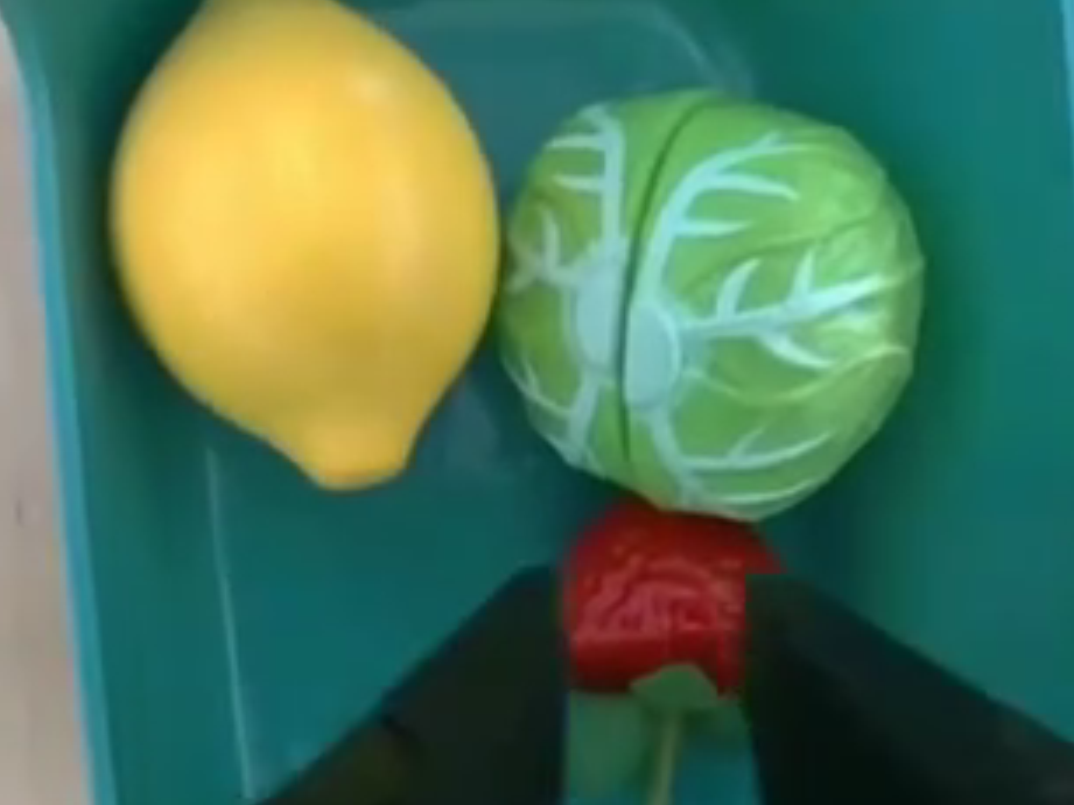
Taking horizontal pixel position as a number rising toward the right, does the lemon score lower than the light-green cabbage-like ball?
Yes
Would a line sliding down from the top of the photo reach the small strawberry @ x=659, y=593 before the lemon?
No
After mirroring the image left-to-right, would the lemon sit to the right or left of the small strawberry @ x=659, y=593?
Right
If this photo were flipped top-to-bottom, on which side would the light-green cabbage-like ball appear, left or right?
Right
